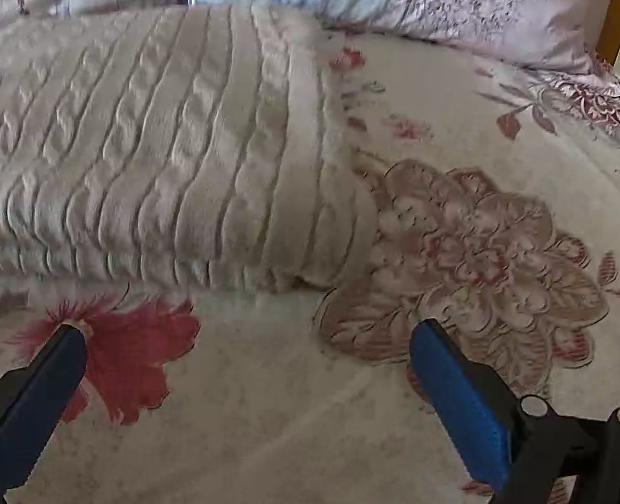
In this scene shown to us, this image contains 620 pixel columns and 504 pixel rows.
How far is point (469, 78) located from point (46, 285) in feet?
1.043

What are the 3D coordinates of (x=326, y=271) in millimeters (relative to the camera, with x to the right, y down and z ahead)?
(5, 7, 129)

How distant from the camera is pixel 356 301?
144 mm

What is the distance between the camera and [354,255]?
0.125 m

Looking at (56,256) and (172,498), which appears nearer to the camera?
(172,498)

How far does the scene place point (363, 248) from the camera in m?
0.125

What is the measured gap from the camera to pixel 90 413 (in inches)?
4.11

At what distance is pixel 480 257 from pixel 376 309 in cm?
5.8

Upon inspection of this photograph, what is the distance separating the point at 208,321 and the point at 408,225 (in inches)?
3.73

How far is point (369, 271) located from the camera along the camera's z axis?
6.00 inches

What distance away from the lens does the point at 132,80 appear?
145mm

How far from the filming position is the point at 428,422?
4.48 inches

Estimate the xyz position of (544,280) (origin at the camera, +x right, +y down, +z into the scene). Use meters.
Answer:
(0.108, 0.015, 0.157)

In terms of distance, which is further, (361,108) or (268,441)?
(361,108)

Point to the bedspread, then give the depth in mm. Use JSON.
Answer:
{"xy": [470, 245], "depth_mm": 166}

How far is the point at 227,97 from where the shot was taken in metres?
0.145

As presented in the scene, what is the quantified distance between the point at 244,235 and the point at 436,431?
0.088 m

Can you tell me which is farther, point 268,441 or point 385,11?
point 385,11
